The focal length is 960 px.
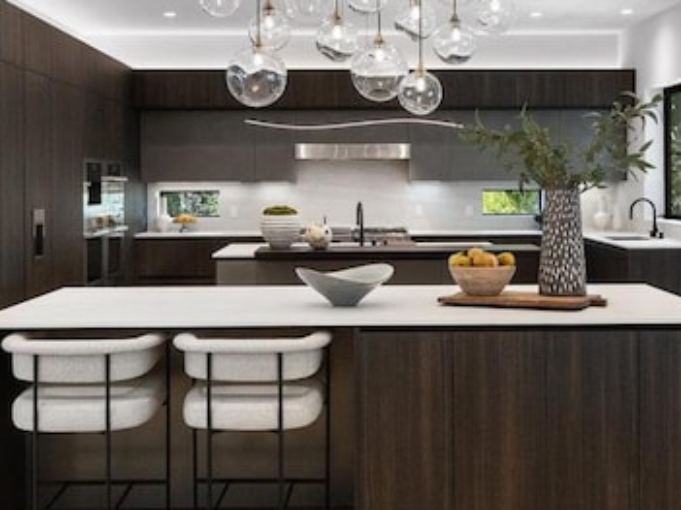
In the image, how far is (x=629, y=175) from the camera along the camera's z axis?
8.99 m

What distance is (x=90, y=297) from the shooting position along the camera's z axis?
426 cm

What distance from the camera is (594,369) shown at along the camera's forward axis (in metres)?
3.55

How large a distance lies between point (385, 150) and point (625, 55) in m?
2.56

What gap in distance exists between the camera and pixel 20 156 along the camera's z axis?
5.90 meters

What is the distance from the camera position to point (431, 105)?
4715 millimetres

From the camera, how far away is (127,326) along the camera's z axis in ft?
11.7

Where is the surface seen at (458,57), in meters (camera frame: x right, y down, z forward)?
(0.55, -0.92, 4.42)

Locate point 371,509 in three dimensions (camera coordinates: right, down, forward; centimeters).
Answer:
(12, 93, 359)

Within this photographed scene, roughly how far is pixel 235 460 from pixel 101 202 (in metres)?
4.10

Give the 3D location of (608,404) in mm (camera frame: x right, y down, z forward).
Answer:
(988, 549, 3554)

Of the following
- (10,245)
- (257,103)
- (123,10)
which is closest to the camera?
(257,103)

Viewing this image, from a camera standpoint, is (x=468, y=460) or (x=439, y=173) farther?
(x=439, y=173)

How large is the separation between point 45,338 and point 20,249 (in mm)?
2130

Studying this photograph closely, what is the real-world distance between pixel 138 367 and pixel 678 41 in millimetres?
6095

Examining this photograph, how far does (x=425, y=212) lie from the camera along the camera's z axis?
31.4 ft

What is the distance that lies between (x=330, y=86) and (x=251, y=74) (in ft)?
16.5

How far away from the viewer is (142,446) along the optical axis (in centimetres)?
408

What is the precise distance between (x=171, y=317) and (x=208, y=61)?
6169mm

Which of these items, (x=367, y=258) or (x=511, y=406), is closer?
(x=511, y=406)

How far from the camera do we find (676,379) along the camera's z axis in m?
3.54

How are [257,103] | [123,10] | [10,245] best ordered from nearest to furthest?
[257,103] < [10,245] < [123,10]
